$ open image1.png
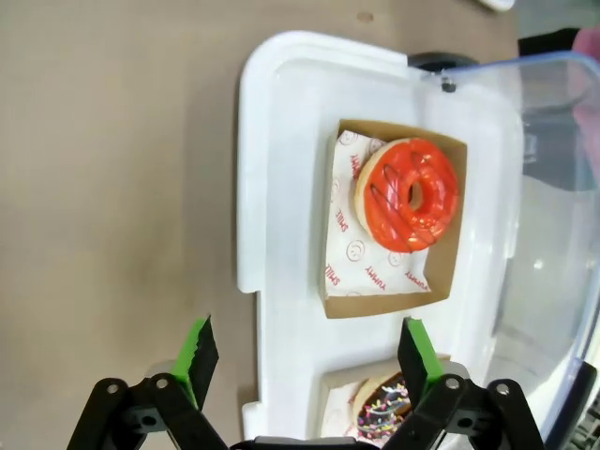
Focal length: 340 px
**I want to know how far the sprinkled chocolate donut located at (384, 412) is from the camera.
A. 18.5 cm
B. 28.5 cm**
B

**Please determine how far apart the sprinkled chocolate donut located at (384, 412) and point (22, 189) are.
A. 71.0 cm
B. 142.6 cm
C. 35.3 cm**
C

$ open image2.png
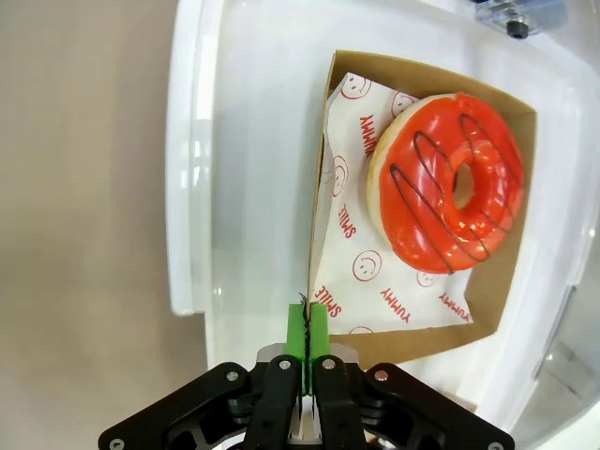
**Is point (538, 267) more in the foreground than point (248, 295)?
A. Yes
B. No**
B

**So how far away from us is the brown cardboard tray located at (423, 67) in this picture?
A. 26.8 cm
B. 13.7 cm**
B

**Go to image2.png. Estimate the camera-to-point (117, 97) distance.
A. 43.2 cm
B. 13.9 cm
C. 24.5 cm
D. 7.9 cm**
B

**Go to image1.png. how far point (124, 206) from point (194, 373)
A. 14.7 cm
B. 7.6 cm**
A

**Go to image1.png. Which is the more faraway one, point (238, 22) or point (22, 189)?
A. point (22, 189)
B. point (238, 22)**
B

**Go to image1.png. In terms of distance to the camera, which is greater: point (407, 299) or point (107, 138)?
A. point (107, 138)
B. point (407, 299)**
B

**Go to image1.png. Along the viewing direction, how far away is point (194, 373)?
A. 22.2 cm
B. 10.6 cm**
B

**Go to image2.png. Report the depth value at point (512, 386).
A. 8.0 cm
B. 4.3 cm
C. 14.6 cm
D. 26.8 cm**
D

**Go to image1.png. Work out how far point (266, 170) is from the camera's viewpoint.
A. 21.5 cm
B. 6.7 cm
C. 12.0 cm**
A

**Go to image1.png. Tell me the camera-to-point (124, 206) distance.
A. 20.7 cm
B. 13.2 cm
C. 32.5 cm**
A

